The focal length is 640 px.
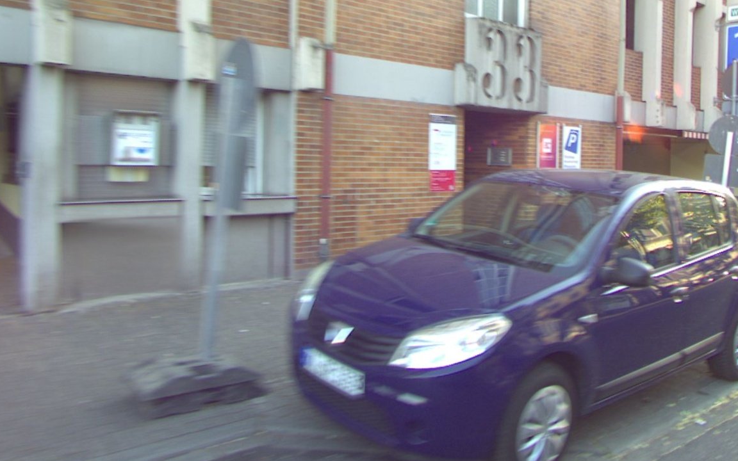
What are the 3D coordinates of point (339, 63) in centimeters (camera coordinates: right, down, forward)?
(-35, -188, 729)

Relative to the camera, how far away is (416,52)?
8040 millimetres

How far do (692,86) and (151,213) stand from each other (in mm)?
11362

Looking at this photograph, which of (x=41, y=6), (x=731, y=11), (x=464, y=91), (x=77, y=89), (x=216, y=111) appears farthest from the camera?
(x=731, y=11)

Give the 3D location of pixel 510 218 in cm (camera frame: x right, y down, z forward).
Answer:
(119, -10, 530)

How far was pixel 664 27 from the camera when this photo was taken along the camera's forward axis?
11.9 m

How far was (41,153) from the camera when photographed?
17.8 feet

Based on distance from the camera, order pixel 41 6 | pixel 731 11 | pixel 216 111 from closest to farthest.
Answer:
pixel 41 6
pixel 216 111
pixel 731 11

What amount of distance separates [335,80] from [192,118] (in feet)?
6.00

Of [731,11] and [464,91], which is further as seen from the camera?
[731,11]

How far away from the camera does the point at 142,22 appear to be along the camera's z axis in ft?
19.6

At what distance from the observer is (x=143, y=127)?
6.00 meters

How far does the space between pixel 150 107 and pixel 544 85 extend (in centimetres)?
583

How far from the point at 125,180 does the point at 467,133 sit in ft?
19.5

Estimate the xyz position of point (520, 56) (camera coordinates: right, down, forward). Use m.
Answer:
(2.19, -2.43, 8.99)

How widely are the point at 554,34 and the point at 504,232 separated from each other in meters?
5.77

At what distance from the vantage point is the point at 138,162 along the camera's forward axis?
602 cm

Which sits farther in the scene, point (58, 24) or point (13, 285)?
point (13, 285)

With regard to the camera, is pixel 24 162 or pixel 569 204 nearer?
pixel 569 204

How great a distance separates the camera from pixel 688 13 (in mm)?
12623

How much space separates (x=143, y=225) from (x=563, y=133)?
682cm

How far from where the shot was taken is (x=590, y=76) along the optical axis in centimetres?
1057

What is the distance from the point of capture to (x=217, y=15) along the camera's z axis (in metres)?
6.47
